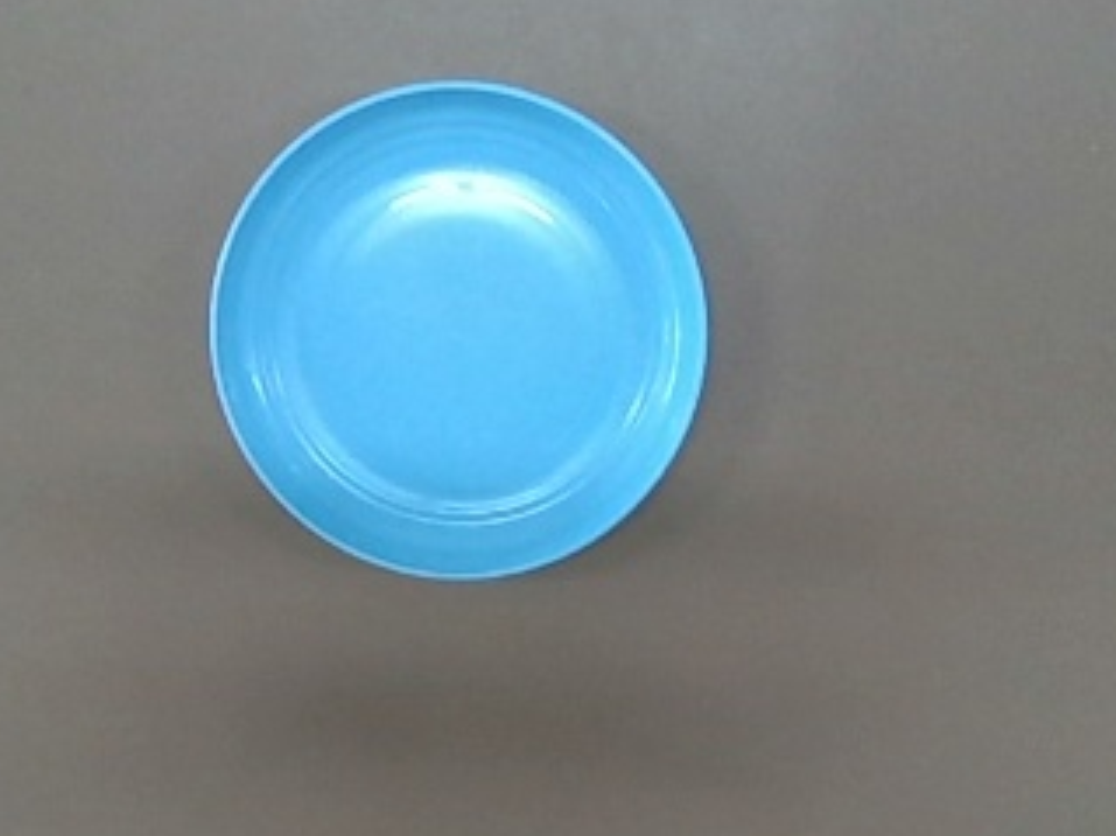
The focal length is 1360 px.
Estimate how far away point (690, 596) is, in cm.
58.2
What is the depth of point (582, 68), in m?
0.54
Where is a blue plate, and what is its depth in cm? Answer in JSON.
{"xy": [456, 285], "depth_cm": 55.1}
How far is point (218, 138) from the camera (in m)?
0.55
